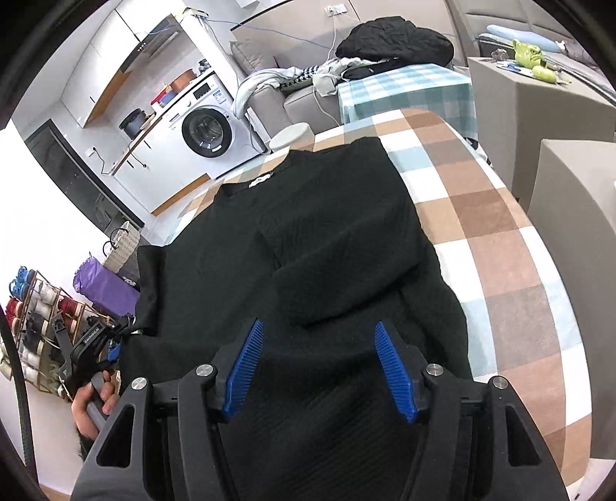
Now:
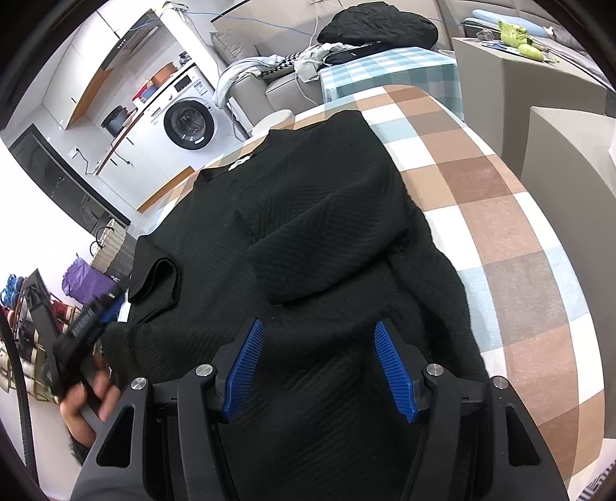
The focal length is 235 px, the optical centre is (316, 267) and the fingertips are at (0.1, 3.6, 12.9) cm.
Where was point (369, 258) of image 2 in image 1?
[382, 287]
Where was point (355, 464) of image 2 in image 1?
[359, 474]
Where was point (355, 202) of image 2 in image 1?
[372, 235]
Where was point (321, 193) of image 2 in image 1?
[341, 222]
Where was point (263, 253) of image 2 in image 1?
[286, 278]
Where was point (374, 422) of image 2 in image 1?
[378, 437]
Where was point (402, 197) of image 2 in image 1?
[416, 231]
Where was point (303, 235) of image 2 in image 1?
[324, 262]
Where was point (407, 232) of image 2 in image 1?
[418, 266]
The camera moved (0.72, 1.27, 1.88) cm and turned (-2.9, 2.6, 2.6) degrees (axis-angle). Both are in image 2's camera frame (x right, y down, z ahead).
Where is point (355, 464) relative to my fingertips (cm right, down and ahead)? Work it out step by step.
Match in image 1: (359, 474)
Lens distortion: too large to triangulate
Depth by eye ≈ 11.5 cm
Right of the camera ≈ 2.6 cm
Down from the camera ≈ 13.2 cm
Offset = (right, down, depth) - fingertips = (2.6, 13.2, 11.5) - (0.1, 3.6, 12.9) = (2.5, 9.6, -1.4) cm
Is that point where the fingertips would close? no
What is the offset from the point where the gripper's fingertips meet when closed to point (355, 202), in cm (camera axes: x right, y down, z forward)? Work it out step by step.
Match in image 1: (372, 235)
Lens distortion: small
Without the rotation = (372, 235) rotated by (2.9, -2.6, -2.6) degrees = (359, 221)
Disparity in y = 221 - 202 = 19 px
Pixels from centre = 221 - 267 = -46 px
Depth = (focal length × move down - pixels from centre × move ahead) / disparity = (235 × 1.27 - (-46) × 1.88) / 19 = (298.45 - (-86.48)) / 19 = 384.93 / 19 = 20.3 cm
Right of the camera ≈ 3.5 cm
Down from the camera ≈ -5.8 cm
Offset = (right, down, depth) - fingertips = (3.5, -5.8, 20.3) - (0.1, 3.6, 12.9) = (3.4, -9.4, 7.4) cm
Is that point where the fingertips would close? no
